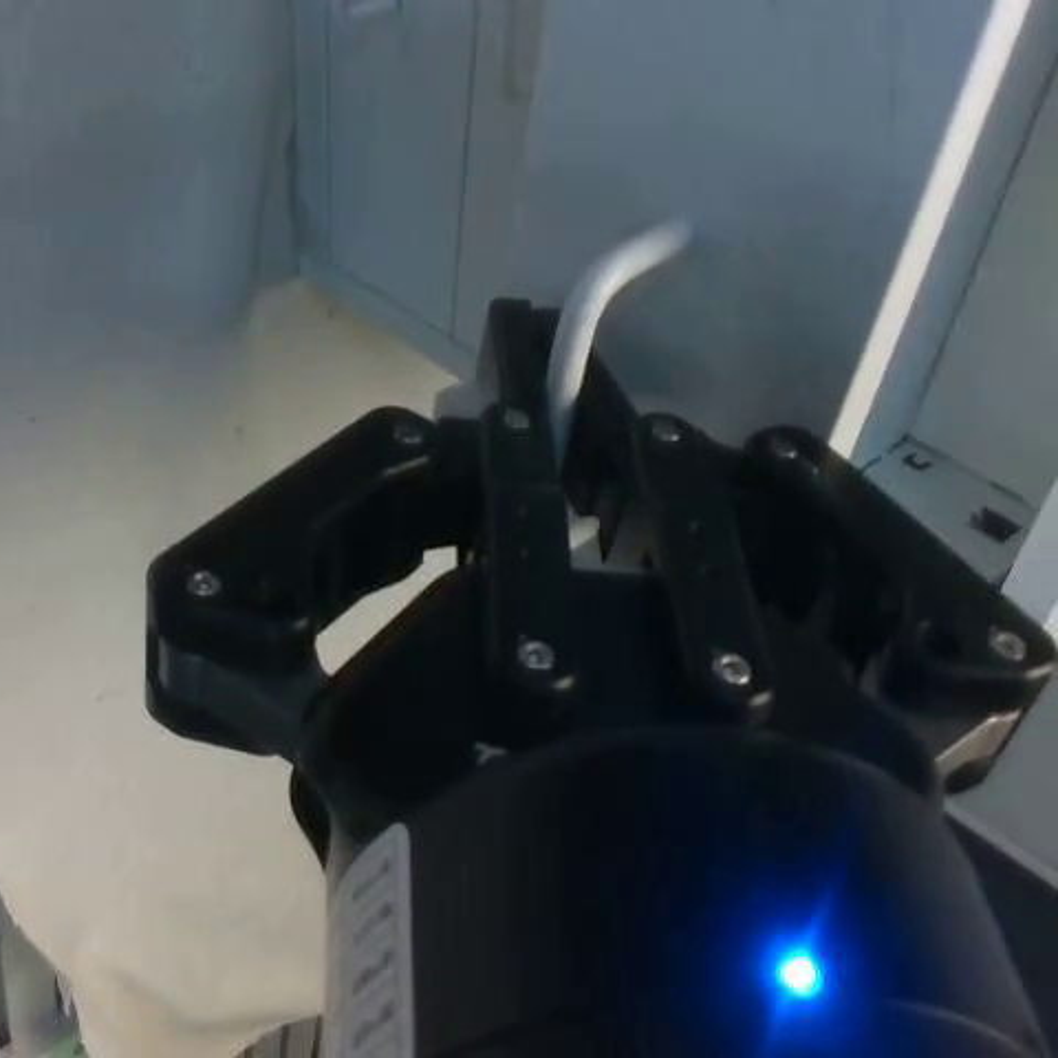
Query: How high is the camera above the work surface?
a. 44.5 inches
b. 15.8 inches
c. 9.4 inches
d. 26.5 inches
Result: b
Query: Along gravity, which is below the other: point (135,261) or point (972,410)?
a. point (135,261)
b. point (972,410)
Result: a
